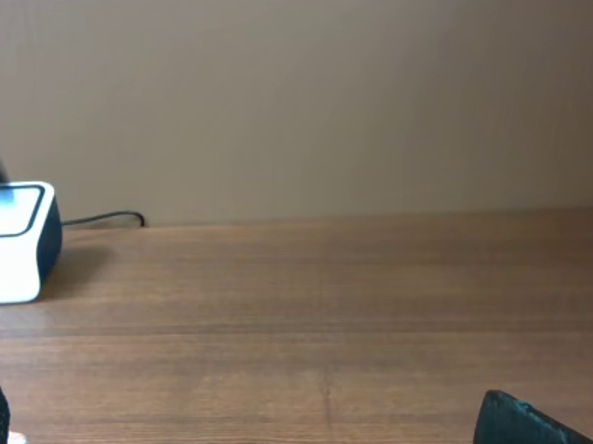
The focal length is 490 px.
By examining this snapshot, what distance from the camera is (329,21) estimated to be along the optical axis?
54.6cm

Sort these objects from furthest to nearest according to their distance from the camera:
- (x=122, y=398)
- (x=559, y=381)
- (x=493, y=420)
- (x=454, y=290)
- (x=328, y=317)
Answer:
1. (x=454, y=290)
2. (x=328, y=317)
3. (x=559, y=381)
4. (x=122, y=398)
5. (x=493, y=420)

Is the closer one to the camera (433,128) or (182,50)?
(182,50)

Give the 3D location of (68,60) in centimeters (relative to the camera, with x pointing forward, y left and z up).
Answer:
(52.9, 25.8, 18.3)

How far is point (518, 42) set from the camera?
579 mm

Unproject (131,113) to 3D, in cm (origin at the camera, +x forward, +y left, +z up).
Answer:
(56.1, 19.6, 12.9)

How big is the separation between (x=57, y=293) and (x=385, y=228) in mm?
382

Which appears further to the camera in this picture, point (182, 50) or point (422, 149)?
point (422, 149)

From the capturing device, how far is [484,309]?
18.00 inches

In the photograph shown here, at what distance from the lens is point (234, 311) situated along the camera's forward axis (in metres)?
0.45

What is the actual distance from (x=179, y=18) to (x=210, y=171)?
0.18 metres

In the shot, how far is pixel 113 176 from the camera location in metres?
0.59

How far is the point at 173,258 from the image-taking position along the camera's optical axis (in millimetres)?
539

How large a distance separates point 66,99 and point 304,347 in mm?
396

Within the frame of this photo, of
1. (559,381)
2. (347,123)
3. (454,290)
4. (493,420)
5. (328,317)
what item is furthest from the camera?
(347,123)

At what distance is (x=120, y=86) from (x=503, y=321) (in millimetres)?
465

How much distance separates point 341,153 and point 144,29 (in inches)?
10.63

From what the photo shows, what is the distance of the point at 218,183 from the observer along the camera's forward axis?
2.000 feet

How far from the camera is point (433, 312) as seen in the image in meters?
0.45

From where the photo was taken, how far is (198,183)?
23.89 inches

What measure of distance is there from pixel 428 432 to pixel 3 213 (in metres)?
0.44

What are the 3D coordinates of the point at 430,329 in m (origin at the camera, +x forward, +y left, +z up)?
(0.426, -0.112, -0.092)

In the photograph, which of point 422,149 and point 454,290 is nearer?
point 454,290
